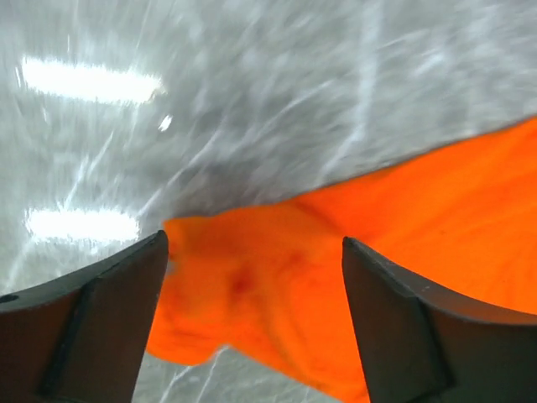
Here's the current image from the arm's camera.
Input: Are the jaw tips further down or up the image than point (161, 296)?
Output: up
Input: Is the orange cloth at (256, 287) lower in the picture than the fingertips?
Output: yes
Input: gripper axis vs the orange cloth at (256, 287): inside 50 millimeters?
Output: no
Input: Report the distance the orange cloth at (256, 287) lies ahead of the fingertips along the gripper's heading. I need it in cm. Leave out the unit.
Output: 3.5
